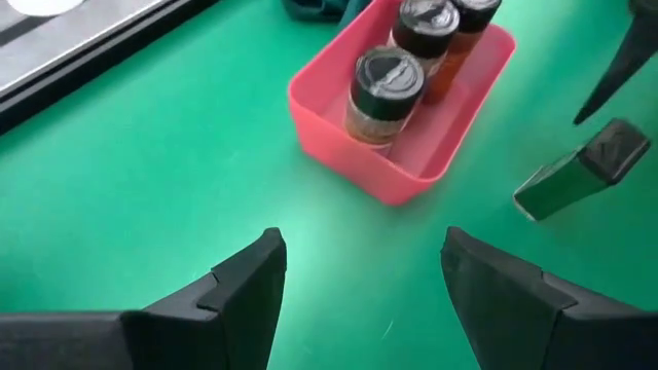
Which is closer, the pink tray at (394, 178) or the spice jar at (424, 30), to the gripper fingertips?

pink tray

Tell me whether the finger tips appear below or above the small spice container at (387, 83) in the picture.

below

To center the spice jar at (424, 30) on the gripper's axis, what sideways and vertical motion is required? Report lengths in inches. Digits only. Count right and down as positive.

2.0, -3.1

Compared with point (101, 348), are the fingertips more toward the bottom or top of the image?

top

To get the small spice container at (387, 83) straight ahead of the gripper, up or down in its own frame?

up

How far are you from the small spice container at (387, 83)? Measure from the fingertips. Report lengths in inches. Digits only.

4.9

